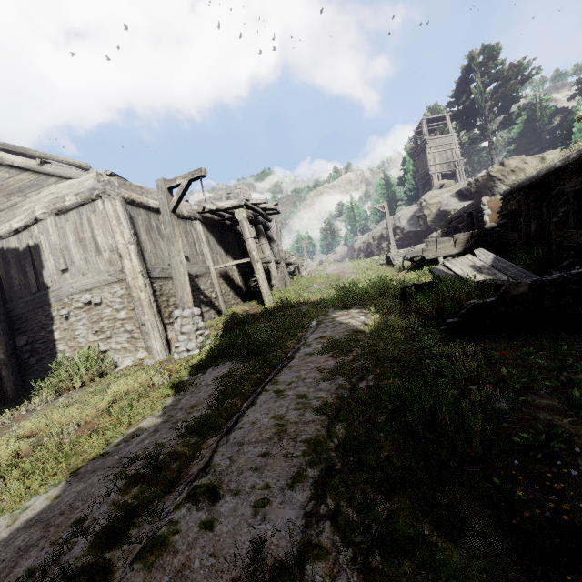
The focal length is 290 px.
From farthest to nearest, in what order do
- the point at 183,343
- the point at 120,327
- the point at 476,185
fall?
the point at 476,185
the point at 120,327
the point at 183,343

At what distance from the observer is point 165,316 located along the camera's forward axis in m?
9.09

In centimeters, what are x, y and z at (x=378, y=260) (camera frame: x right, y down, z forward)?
(750, -260, 2486)

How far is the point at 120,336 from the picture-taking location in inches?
328

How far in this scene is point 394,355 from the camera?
14.8 feet

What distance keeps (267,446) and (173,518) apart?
100 cm

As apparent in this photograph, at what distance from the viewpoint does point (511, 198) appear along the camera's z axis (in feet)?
36.8

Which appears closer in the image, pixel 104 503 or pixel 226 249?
pixel 104 503

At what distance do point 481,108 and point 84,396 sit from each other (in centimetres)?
4113

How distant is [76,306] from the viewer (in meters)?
8.65

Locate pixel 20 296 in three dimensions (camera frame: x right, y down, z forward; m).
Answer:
(-8.40, 0.18, 9.03)

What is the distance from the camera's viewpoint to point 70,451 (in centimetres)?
400

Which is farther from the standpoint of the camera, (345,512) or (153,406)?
(153,406)

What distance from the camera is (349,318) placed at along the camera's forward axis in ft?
24.5

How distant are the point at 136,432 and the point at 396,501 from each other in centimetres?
339

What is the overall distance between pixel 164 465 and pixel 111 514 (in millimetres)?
593

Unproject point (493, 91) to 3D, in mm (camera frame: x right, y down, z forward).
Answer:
(22120, -21821, 31812)

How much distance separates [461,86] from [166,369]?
4337 cm

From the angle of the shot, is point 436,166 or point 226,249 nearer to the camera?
point 226,249

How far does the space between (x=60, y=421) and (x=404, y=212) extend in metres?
31.3

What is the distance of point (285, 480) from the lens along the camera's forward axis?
2506 mm

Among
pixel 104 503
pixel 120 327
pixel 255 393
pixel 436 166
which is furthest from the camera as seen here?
pixel 436 166

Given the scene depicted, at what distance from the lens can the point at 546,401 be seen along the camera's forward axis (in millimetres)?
2998
